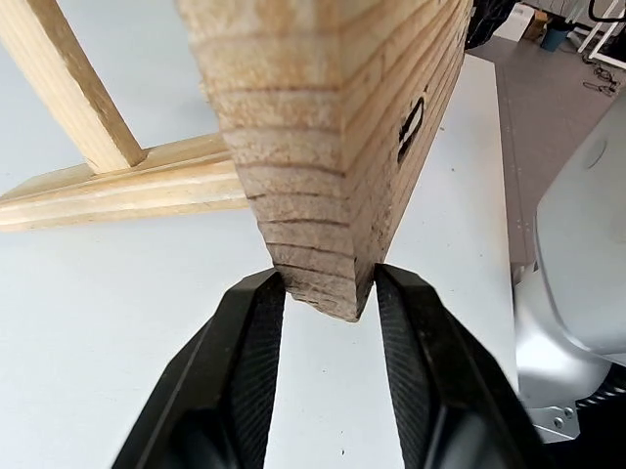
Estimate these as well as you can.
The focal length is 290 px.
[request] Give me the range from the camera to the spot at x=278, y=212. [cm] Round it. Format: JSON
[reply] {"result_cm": 7}
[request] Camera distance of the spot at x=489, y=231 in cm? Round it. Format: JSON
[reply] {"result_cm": 29}
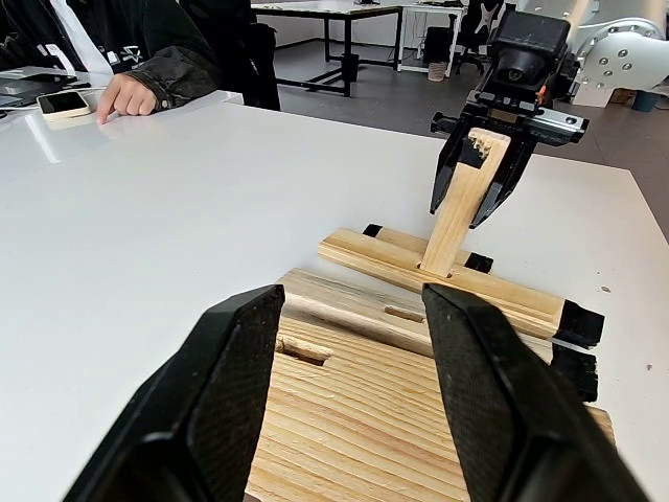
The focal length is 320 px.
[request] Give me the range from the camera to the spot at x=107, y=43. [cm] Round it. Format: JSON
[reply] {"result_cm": 74}
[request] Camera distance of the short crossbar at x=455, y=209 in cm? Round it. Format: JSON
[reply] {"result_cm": 24}
